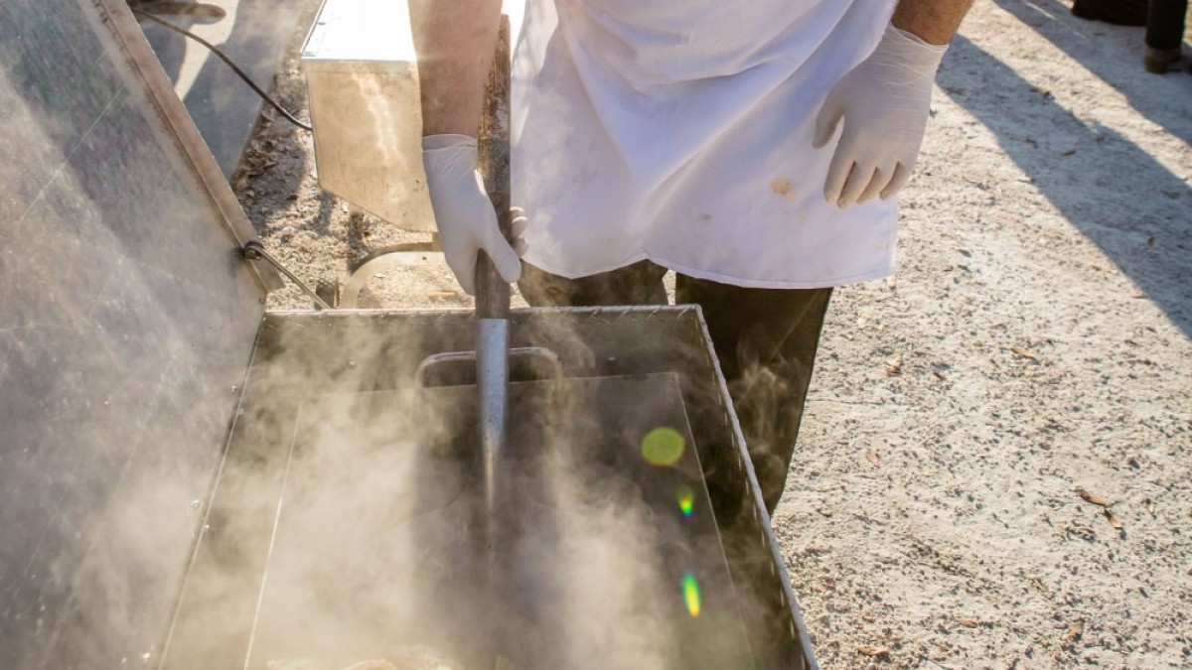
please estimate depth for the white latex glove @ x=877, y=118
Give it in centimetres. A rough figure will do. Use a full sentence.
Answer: Seen from the camera, the white latex glove @ x=877, y=118 lies at a depth of 102 centimeters.
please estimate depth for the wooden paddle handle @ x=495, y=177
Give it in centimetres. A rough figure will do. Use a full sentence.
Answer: Seen from the camera, the wooden paddle handle @ x=495, y=177 lies at a depth of 97 centimeters.
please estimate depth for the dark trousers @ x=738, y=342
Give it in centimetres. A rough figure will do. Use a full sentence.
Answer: Seen from the camera, the dark trousers @ x=738, y=342 lies at a depth of 124 centimeters.
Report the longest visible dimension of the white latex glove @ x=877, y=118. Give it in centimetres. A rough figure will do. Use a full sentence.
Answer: The overall length of the white latex glove @ x=877, y=118 works out to 22 centimeters.
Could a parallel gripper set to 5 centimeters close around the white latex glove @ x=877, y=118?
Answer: No
